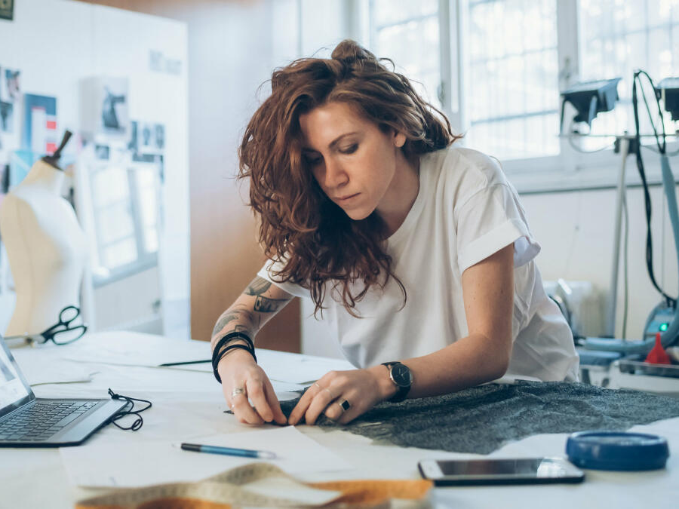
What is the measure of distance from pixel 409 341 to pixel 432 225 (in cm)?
22

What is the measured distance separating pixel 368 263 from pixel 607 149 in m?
2.18

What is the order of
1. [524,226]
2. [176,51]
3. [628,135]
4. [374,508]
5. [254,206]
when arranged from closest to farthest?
[374,508], [524,226], [254,206], [628,135], [176,51]

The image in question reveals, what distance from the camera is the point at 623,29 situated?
3.03 m

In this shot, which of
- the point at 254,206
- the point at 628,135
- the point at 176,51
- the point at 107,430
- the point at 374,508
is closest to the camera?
the point at 374,508

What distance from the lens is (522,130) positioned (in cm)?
336

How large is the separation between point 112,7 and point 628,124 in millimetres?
2273

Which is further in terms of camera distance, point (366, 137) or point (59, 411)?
point (366, 137)

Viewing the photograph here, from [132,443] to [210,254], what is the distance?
102 inches

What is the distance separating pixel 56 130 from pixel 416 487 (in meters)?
2.47

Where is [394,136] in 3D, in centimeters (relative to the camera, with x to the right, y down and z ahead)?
(10, -21, 121)

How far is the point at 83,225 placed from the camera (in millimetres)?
2602

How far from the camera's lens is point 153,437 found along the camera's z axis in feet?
2.59

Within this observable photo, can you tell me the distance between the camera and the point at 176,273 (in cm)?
306

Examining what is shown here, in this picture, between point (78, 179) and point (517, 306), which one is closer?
point (517, 306)

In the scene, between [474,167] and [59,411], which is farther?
[474,167]

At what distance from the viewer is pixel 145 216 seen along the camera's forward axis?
2883mm

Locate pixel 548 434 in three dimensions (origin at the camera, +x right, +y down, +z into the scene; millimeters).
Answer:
(235, 204, 791)

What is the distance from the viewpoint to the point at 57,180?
175cm

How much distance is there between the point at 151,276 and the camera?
2877 millimetres

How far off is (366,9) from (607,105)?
1.97 meters

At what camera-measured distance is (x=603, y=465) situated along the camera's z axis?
639 mm

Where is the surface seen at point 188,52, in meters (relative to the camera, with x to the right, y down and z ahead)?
(-0.71, -0.95, 3.17)
